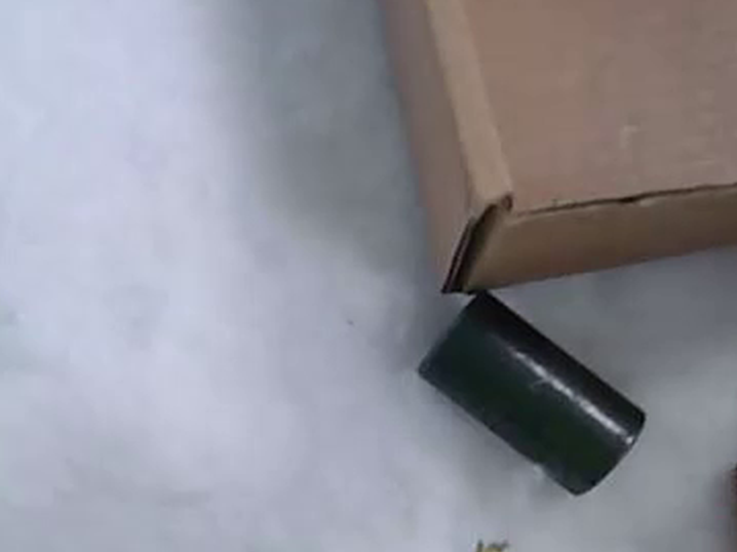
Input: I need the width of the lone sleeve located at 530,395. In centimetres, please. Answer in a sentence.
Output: A grasp on the lone sleeve located at 530,395 requires a jaw opening of about 2 centimetres.
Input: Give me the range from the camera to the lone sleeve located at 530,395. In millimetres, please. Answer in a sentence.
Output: The lone sleeve located at 530,395 lies at roughly 156 millimetres from the camera.
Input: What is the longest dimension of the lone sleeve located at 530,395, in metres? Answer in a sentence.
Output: At full length, the lone sleeve located at 530,395 measures close to 0.04 metres.
